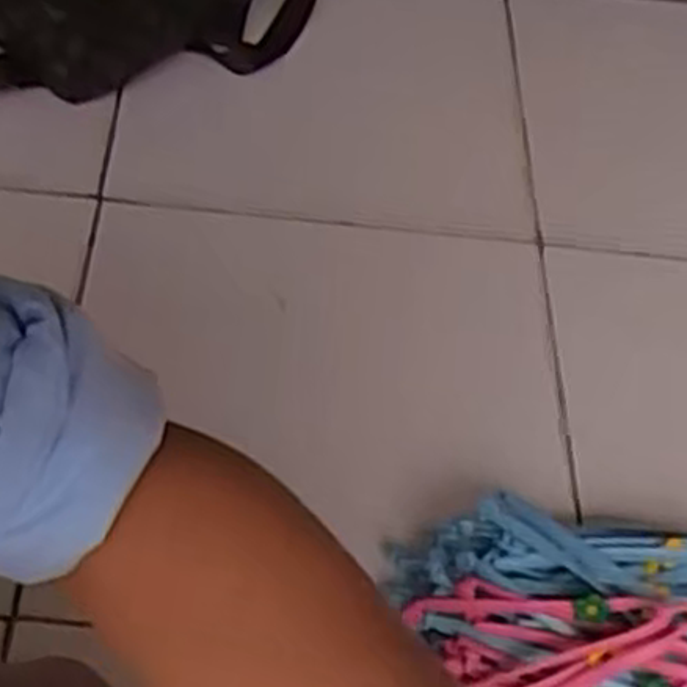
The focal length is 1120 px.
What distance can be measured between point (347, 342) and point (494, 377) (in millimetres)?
122

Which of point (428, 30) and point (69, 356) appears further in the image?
point (428, 30)

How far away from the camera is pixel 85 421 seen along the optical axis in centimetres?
29.0

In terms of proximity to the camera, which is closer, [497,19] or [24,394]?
[24,394]

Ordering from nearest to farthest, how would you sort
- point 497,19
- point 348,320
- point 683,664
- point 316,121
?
point 683,664 → point 348,320 → point 316,121 → point 497,19

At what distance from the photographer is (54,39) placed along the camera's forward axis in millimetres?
950

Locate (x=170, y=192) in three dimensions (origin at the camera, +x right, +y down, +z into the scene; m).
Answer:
(-0.153, -0.134, 0.976)

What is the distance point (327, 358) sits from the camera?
92.6 cm

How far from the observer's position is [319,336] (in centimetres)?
92.6

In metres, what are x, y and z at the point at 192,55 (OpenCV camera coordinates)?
(-0.142, -0.270, 1.036)

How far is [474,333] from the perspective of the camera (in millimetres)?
935

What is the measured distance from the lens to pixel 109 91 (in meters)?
0.995

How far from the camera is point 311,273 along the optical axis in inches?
37.16

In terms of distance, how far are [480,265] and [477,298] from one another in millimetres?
33

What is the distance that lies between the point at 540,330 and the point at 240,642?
705mm

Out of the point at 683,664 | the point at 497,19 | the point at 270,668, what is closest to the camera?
the point at 270,668

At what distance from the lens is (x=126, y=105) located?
1.008 meters

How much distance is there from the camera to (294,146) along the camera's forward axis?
1013 millimetres

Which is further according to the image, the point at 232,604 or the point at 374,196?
the point at 374,196

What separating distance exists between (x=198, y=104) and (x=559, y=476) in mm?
462

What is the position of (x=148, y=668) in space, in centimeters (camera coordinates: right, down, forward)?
(-5.2, 8.6, 29.7)

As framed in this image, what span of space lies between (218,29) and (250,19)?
34 millimetres

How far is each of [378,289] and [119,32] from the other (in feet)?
1.104
